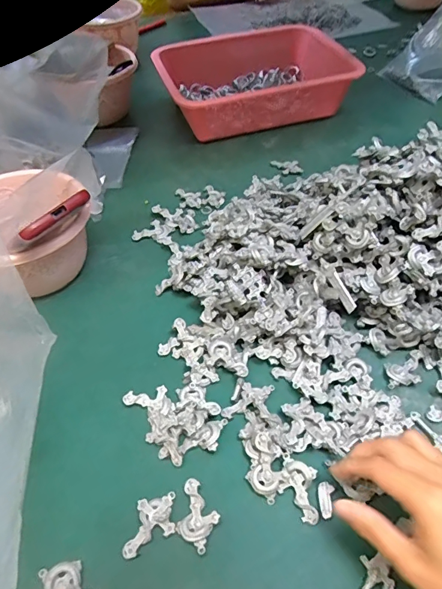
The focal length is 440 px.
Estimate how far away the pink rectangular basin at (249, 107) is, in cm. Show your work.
Opposite edges: (171, 98), (359, 60)
Physical span ~ 32.1 cm
Apparent span = sqrt((359 - 171)**2 + (98 - 60)**2) = 192 px
Depth = focal length * physical span / apparent span = 440 * 32.1 / 192 = 73.6 cm
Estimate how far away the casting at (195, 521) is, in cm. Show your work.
Opposite edges: (189, 478), (201, 555)
Physical span ~ 5.8 cm
Apparent span = sqrt((201 - 189)**2 + (555 - 478)**2) = 78 px
Depth = focal length * physical span / apparent span = 440 * 5.8 / 78 = 32.7 cm
